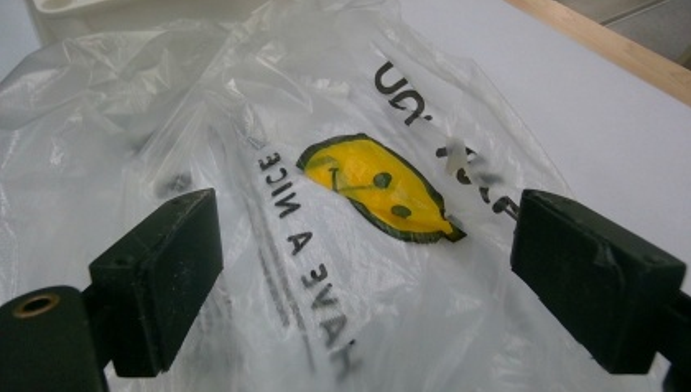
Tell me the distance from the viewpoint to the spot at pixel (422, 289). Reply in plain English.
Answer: That's 18.2 centimetres.
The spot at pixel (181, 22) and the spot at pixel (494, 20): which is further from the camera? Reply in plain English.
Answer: It's the spot at pixel (494, 20).
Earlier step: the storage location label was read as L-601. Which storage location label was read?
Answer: L-601
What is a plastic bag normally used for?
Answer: Carrying items, such as shopping.
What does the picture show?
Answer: A crumpled translucent plastic bag with a yellow smiley face print lies on a white surface between two black gripper fingers.
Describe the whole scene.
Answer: A thin, see-through plastic bag printed with a yellow smiley face and dark lettering is spread over a white surface. Two black gripper fingers reach in from the left and right. A wood-coloured edge is visible at the upper right, and part of an off-white object shows at the upper left.
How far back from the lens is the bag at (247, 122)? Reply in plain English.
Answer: About 23.1 centimetres.
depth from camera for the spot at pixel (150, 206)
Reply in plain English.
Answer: It's 20.7 centimetres away.
